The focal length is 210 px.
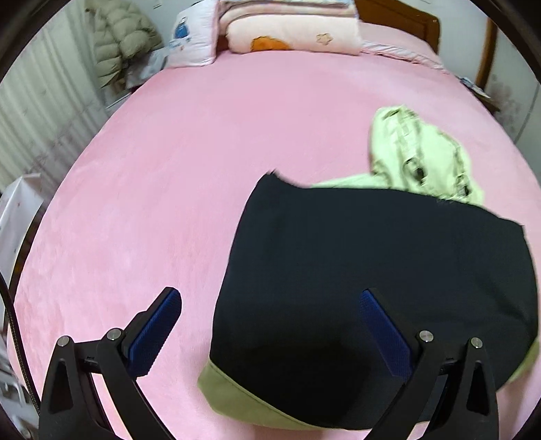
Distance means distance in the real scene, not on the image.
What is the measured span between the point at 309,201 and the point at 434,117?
0.52 meters

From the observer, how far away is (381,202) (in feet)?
0.78

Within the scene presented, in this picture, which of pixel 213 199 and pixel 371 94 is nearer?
pixel 213 199

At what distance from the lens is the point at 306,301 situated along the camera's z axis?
0.599ft

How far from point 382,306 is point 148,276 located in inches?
10.30

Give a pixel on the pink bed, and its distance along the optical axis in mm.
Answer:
(172, 188), 317 mm

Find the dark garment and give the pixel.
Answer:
(372, 278)

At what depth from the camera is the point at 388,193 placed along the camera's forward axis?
24.4 centimetres

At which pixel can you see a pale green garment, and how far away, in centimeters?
[234, 395], 14.2 centimeters

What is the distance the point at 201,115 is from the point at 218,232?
13.39 inches

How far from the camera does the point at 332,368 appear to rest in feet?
0.48

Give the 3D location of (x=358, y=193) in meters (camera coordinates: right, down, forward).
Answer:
(0.108, -0.033, 0.244)

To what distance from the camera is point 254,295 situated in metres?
0.19

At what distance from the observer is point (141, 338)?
6.2 centimetres

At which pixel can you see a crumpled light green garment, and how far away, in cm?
[421, 154], 26.9 cm

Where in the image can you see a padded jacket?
[120, 36]

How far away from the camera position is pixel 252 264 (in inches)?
8.14

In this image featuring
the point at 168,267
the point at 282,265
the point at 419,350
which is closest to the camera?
the point at 419,350

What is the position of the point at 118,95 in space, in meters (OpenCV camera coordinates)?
(-1.216, -1.023, 1.164)

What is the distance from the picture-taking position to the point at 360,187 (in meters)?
0.27

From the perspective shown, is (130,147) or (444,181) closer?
(444,181)

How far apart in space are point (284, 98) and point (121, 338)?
528 mm
